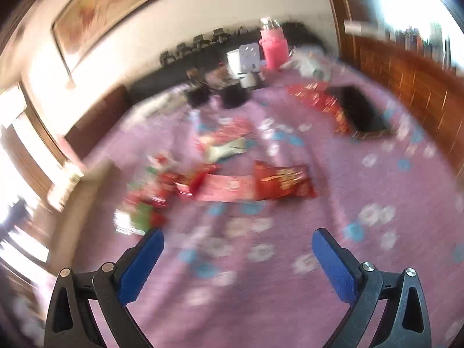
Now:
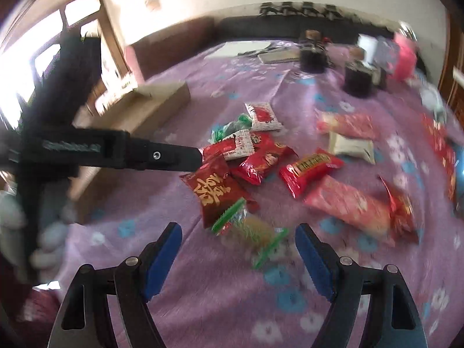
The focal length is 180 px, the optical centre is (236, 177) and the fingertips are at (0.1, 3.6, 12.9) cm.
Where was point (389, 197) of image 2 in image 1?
[255, 168]
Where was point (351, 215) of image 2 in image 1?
[225, 195]
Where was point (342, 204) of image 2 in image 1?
[216, 191]
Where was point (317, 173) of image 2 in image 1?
[198, 180]
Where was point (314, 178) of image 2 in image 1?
[199, 184]
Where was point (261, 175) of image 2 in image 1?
[164, 199]
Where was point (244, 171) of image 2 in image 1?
[156, 202]
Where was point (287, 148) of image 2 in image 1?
[177, 174]
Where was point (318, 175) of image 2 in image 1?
[200, 181]
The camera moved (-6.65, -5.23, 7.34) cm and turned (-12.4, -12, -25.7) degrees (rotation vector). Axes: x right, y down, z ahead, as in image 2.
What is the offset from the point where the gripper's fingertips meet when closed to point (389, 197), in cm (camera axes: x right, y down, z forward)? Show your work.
In image 1: (255, 168)
Lens distortion: too large to triangulate
Depth by eye ≈ 13.0 cm
Right of the camera ≈ 15.1 cm
Down from the camera ≈ 2.0 cm
From the fingertips = (right, down, depth) - fingertips = (15.1, 2.0, 13.0) - (0.1, 3.6, 12.9) = (15.0, -1.6, 0.1) cm
Between the fingers? no
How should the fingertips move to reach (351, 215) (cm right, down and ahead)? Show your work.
In image 1: (225, 195)
Lens distortion: too large to triangulate
Depth by eye ≈ 12.5 cm
Right of the camera ≈ 9.6 cm
Down from the camera ≈ 3.2 cm
From the fingertips = (right, down, depth) - fingertips = (9.6, 3.2, 12.5) - (0.1, 3.6, 12.9) = (9.5, -0.4, -0.4) cm
Between the fingers? no
